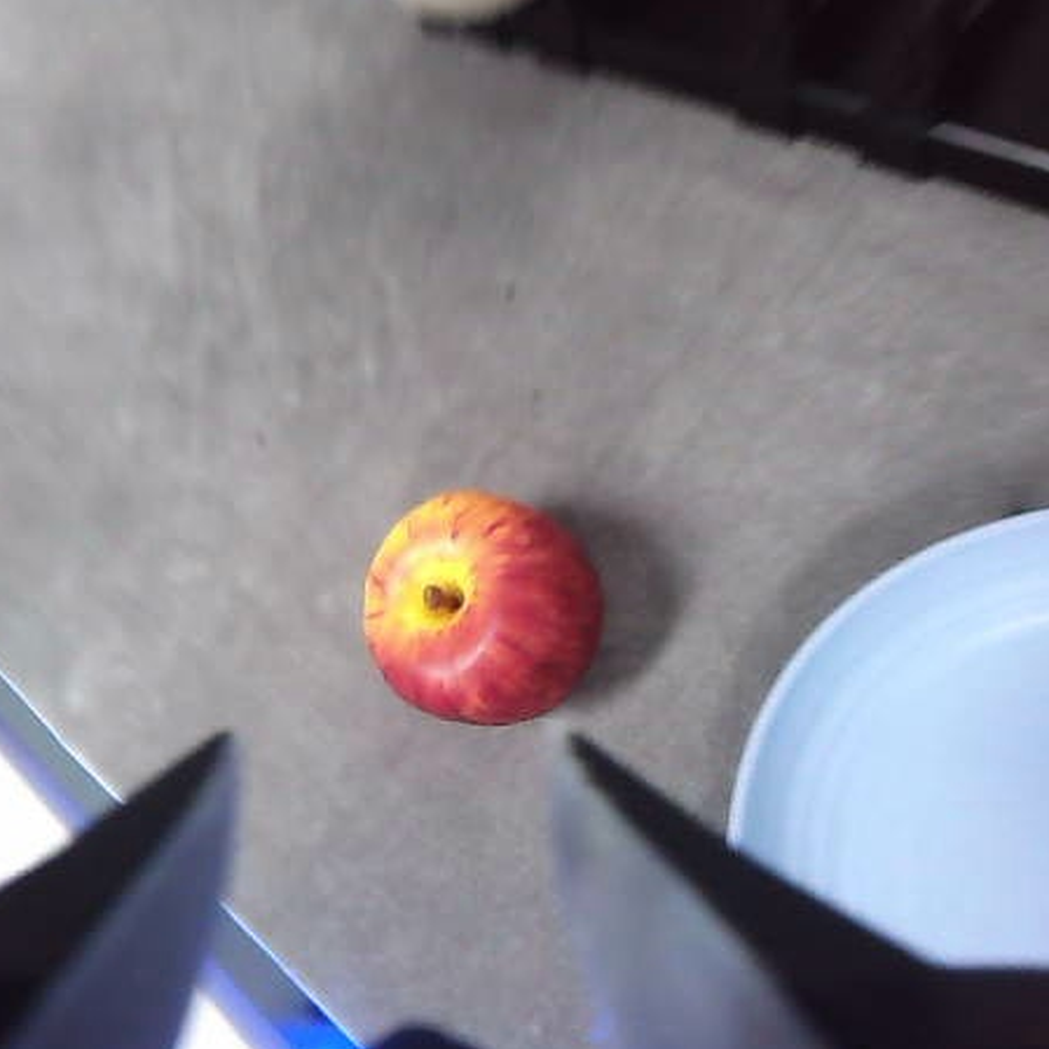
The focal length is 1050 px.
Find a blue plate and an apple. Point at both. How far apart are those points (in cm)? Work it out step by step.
Blue plate: pixel (970, 745), depth ≈ 29.9 cm
Apple: pixel (483, 605), depth ≈ 30.9 cm
Difference across the image ≈ 14.2 cm
Depth difference = 30.9 - 29.9 = 1.0 cm
Distance = √(difference across the image² + depth difference²) = √(14.2² + 1.0²) = 14.2 cm
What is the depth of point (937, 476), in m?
0.32
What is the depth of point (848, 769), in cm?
30.8
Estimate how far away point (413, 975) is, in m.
0.35
